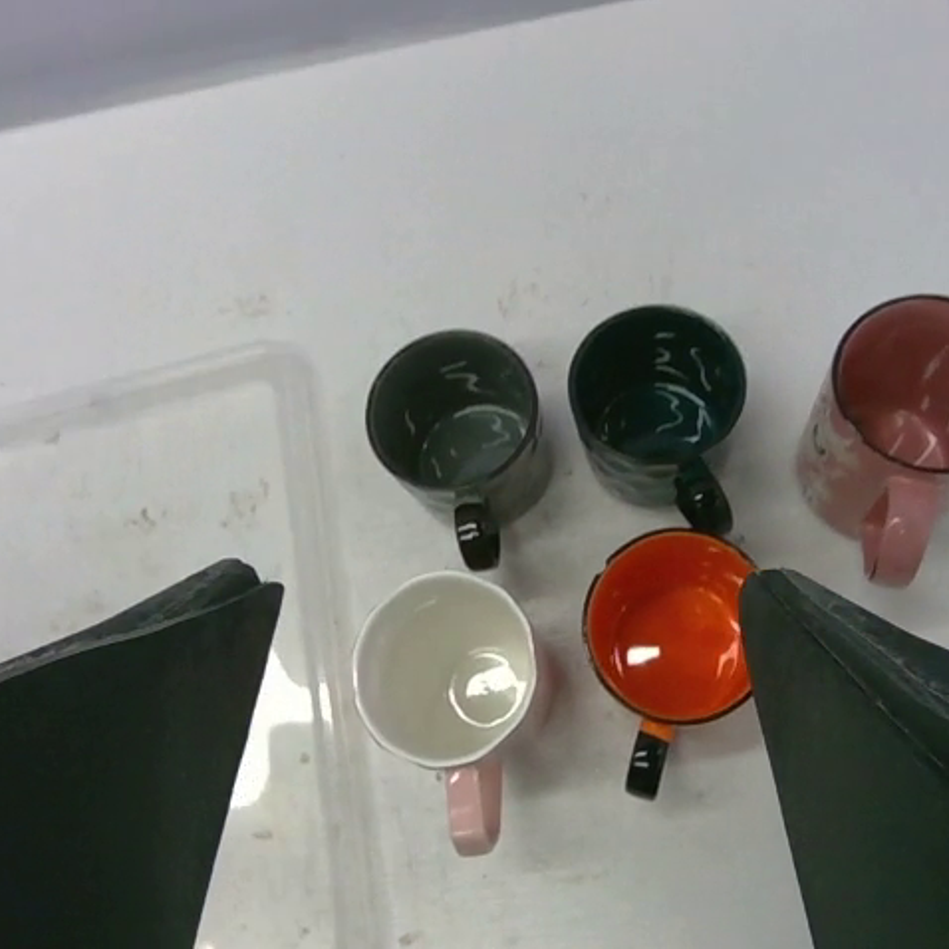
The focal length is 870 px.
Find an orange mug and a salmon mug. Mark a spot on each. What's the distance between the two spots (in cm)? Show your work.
Orange mug: pixel (662, 606), depth ≈ 47.4 cm
Salmon mug: pixel (451, 681), depth ≈ 43.4 cm
Gap across the image ≈ 11.7 cm
Depth gap = 47.4 - 43.4 = 4.0 cm
Straight-line distance = sqrt(gap across the image^2 + depth gap^2) = sqrt(11.7^2 + 4.0^2) = 12.4 cm
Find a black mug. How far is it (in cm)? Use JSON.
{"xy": [451, 402], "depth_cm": 51.2}
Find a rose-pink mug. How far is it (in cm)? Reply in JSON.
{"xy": [924, 407], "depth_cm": 46.3}
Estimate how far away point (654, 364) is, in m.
0.488
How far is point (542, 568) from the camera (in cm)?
49.6
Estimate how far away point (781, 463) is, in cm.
49.7
